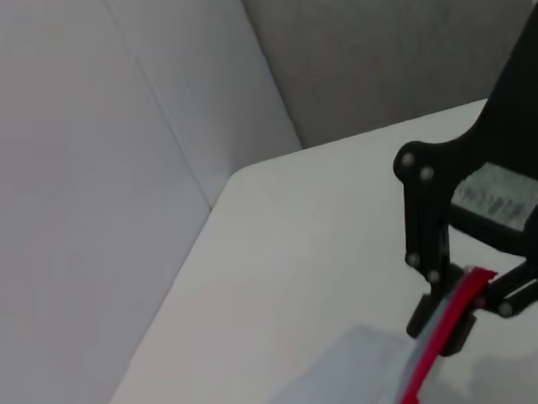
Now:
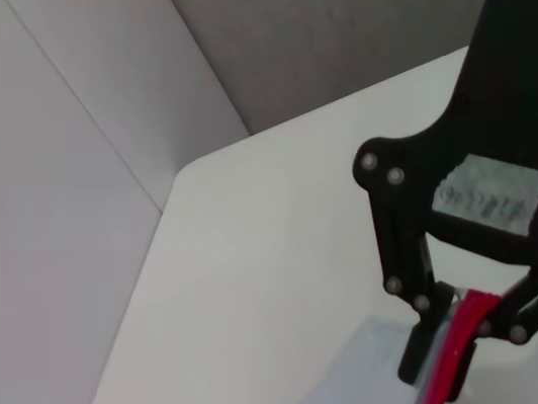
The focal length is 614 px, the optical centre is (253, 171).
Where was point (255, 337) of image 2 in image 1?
[287, 329]
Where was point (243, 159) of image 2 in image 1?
[295, 168]
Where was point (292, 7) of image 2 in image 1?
[361, 33]
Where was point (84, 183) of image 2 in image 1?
[145, 169]
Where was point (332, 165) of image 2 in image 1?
[381, 182]
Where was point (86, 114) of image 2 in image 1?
[155, 106]
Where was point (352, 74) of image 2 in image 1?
[412, 104]
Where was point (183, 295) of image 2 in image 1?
[223, 284]
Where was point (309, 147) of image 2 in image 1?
[361, 163]
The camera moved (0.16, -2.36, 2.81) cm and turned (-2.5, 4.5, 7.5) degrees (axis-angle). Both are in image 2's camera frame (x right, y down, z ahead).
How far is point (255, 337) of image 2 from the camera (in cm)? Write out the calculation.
Same point in image 1: (287, 329)
Lens distortion: small
Without the rotation = (287, 329) rotated by (2.5, -4.5, -7.5) degrees = (257, 298)
Parallax in y = 298 − 337 = -39 px
Pixels from centre = 298 − 171 = 127 px
Depth = (focal length × move down − pixels from centre × move ahead) ÷ parallax = (614 × (-2.36) − 127 × 2.81) ÷ (-39) = (-1449.04 − 356.87) ÷ (-39) = -1805.91 ÷ (-39) = 46.3 cm
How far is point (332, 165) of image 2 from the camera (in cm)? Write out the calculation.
Same point in image 1: (381, 182)
Lens distortion: small
Without the rotation = (381, 182) rotated by (2.5, -4.5, -7.5) degrees = (330, 142)
Parallax in y = 142 − 165 = -23 px
Pixels from centre = 142 − 171 = -29 px
Depth = (focal length × move down − pixels from centre × move ahead) ÷ parallax = (614 × (-2.36) − (-29) × 2.81) ÷ (-23) = (-1449.04 − (-81.49)) ÷ (-23) = -1367.55 ÷ (-23) = 59.5 cm
